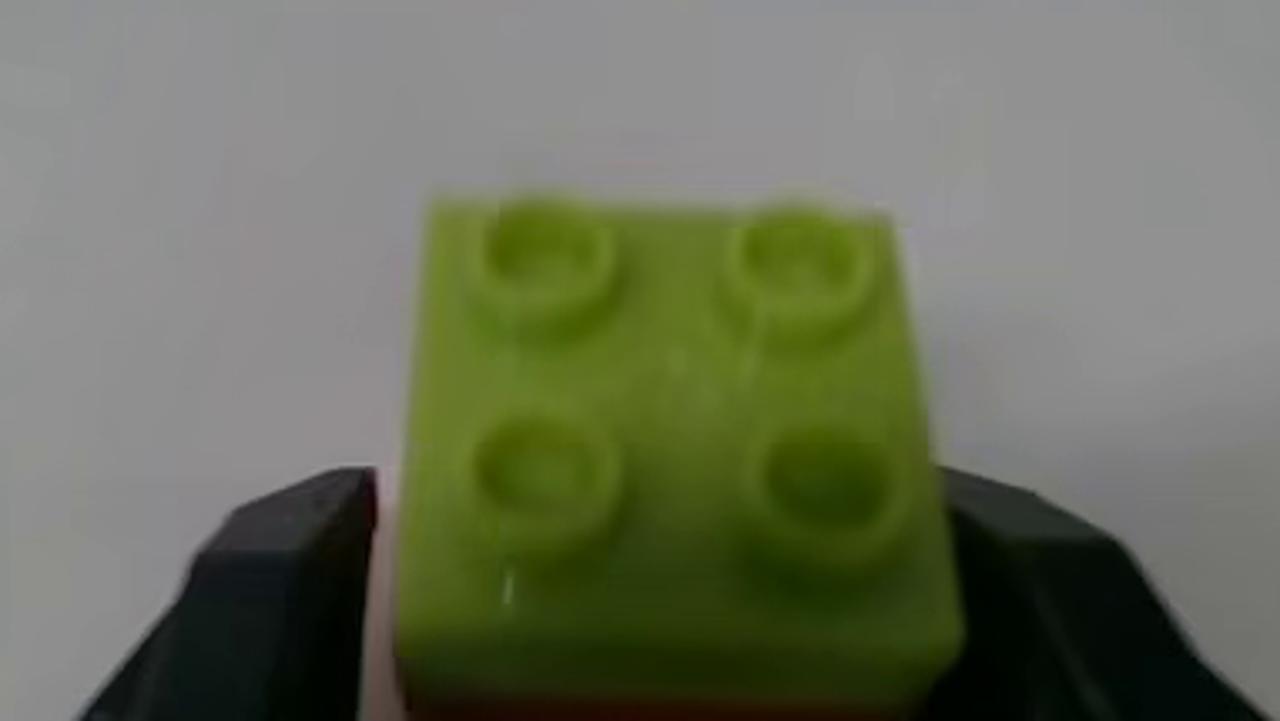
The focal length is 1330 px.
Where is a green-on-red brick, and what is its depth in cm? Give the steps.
Location: (665, 427)
Opposite edges: (400, 519), (943, 519)
Size in pixels = 943 - 400 = 543 px
Real size ≈ 3.2 cm
Distance = focal length · real size / size in pixels = 1330 · 3.2 / 543 = 7.8 cm
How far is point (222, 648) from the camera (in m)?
0.07
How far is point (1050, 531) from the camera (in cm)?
7.7
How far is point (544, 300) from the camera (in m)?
0.08
